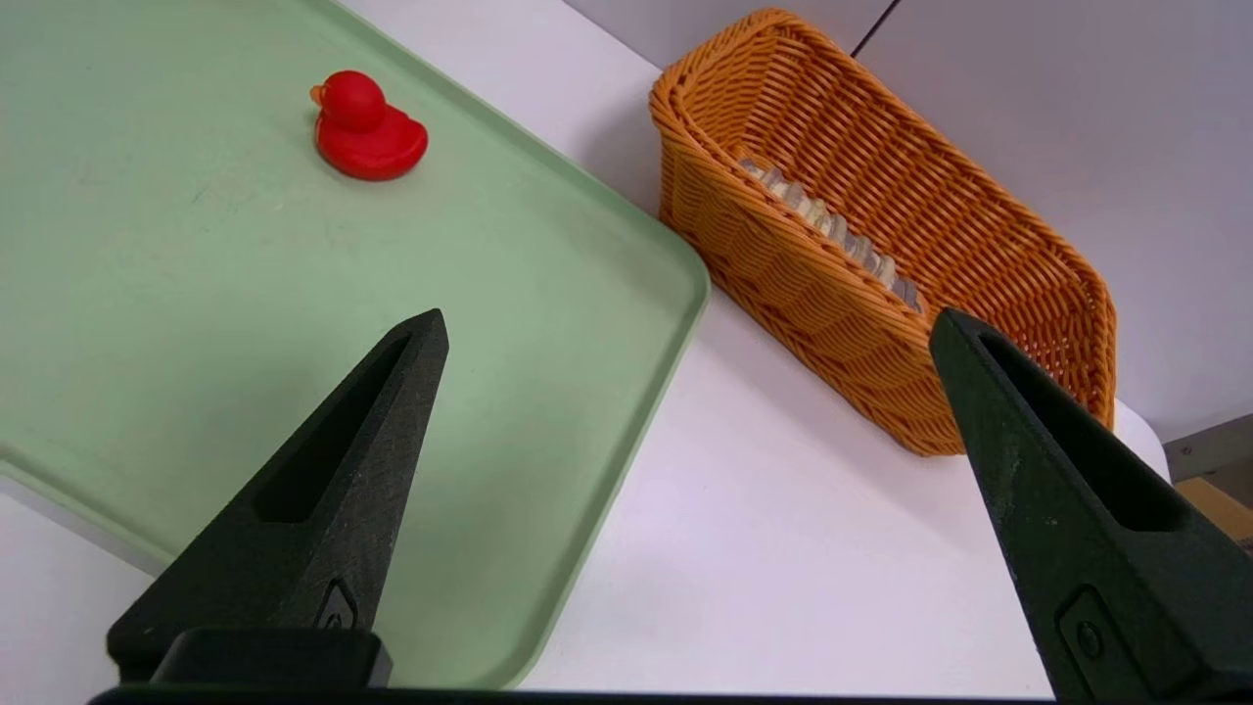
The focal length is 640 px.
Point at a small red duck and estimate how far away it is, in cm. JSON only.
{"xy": [372, 143], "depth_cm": 29.7}
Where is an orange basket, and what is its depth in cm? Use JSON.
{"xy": [767, 96], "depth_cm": 43.2}
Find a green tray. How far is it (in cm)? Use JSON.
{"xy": [215, 267], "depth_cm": 25.8}
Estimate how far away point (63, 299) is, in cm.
22.9
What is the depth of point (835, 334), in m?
0.345
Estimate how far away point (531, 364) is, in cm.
29.7
